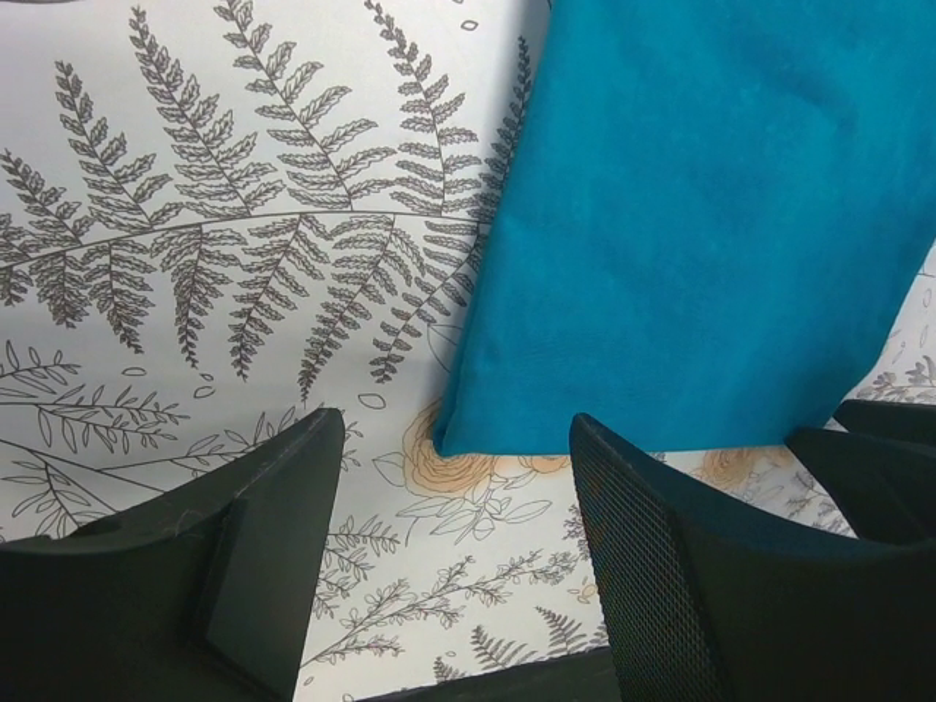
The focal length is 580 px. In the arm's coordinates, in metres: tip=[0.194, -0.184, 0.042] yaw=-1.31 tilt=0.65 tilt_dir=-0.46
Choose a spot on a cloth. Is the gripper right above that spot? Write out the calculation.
Cloth: pixel (710, 242)
Spot straight below the gripper: (409, 382)
Error right in the picture ≈ 0.098 m
Error up in the picture ≈ 0.038 m
Picture right, in the arm's axes = (cos(yaw), sin(yaw)) = (cos(-1.31), sin(-1.31)) = (0.258, -0.966)
Picture up, in the arm's axes = (-sin(yaw), cos(yaw)) = (0.966, 0.258)
Move = error right * picture right + error up * picture up = 0.098 * (0.258, -0.966) + 0.038 * (0.966, 0.258) = (0.062, -0.085) m
Target = tip + move = (0.194, -0.184) + (0.062, -0.085) = (0.256, -0.269) m
Distance to move = sqrt(0.062^2 + (-0.085)^2) = 0.105 m
Lined up (within 0.02 m)? 0.105 >= 0.02, so no
